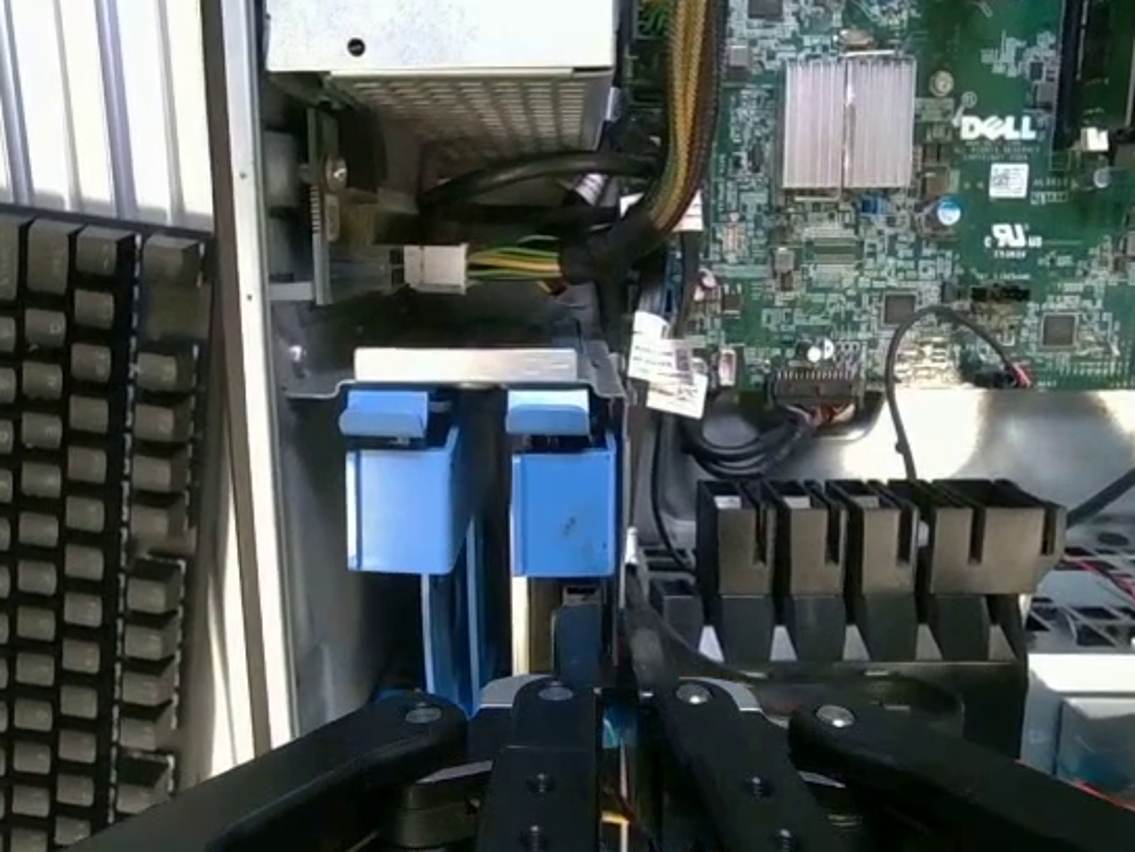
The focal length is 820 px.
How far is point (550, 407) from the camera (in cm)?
16.1
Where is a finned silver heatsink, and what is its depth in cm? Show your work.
Position in the image: (848, 109)
Opposite edges: (782, 122), (913, 122)
Span in pixels = 913 - 782 = 131 px
Real span ≈ 4.4 cm
Depth = focal length · real span / span in pixels = 820 · 4.4 / 131 = 27.5 cm
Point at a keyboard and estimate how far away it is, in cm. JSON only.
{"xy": [42, 340], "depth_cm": 29.3}
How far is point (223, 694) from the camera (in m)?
0.35
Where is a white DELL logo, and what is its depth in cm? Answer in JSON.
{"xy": [977, 130], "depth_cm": 28.5}
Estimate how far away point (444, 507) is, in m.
0.17
